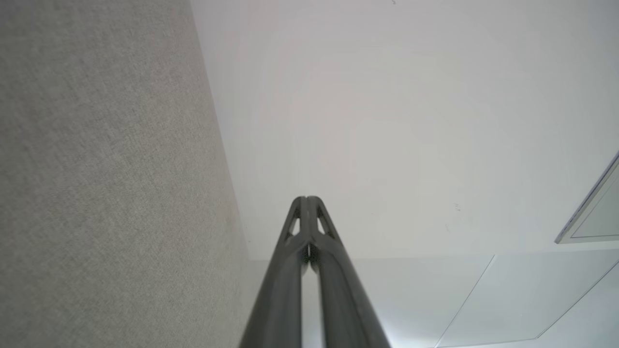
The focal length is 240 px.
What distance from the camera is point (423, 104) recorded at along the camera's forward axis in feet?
1.73

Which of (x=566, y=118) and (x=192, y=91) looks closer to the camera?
(x=192, y=91)

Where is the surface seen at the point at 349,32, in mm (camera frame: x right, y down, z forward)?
(81, -261, 471)

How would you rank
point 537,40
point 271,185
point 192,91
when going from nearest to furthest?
point 192,91
point 537,40
point 271,185

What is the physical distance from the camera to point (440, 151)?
584 millimetres

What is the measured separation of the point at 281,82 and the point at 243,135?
16.6 centimetres

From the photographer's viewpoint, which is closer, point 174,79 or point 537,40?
point 174,79

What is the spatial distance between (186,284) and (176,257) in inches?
1.69

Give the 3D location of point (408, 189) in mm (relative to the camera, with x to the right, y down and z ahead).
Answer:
(274, 67, 654)

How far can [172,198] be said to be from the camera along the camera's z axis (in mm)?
251

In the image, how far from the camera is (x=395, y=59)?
1.594ft

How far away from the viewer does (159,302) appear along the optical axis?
0.22 meters

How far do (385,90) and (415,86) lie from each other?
63 mm

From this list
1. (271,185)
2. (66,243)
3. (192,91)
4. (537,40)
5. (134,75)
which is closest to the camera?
(66,243)

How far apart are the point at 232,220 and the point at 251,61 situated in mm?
333

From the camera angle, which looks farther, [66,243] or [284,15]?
[284,15]

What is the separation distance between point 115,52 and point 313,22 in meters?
0.38

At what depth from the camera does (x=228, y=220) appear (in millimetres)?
422

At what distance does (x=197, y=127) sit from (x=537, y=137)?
0.72 m

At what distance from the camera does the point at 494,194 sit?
640mm

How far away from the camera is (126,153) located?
0.630 ft

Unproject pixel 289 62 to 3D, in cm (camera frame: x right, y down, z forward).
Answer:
(-4.0, -21.7, 50.8)

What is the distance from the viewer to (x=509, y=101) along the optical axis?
0.50 meters
